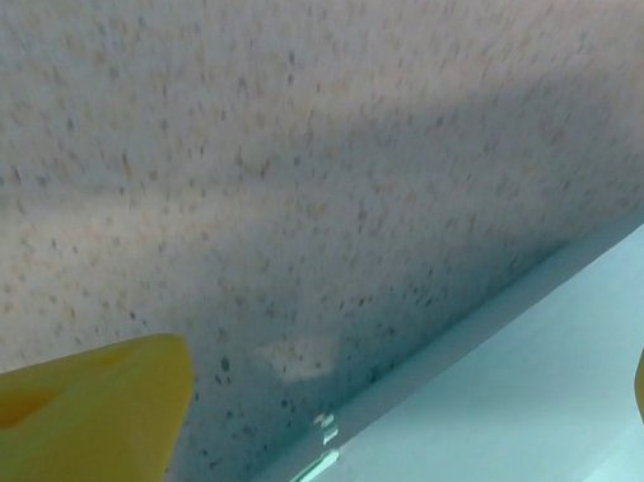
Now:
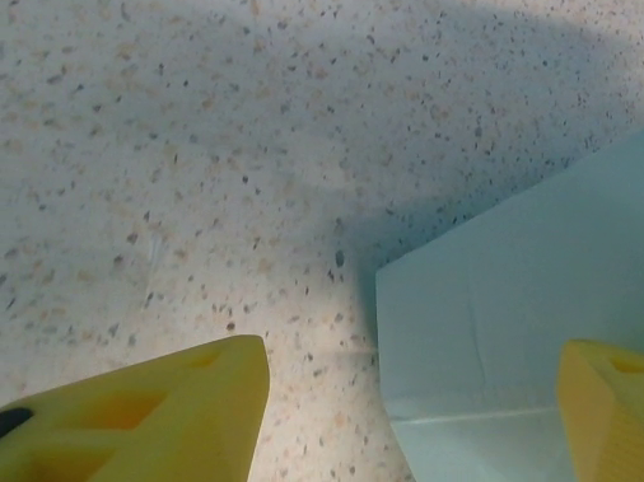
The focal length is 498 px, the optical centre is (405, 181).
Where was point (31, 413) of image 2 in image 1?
on the gripper
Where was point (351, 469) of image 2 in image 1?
out of view
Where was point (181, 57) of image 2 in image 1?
[70, 229]
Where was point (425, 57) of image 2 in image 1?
[297, 160]
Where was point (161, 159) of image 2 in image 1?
[62, 315]
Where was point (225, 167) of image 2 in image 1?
[116, 308]
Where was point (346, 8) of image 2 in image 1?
[212, 140]
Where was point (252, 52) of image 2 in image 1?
[129, 207]
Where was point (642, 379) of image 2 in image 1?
on the gripper
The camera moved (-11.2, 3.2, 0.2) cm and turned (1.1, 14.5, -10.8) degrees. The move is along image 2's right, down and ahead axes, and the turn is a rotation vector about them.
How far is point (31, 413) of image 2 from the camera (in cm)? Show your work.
In image 1: it moves with the camera, so can't triangulate
Estimated depth ≈ 6.3 cm
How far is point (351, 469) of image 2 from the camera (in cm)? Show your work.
In image 1: out of view, so can't triangulate
Estimated depth ≈ 16.1 cm
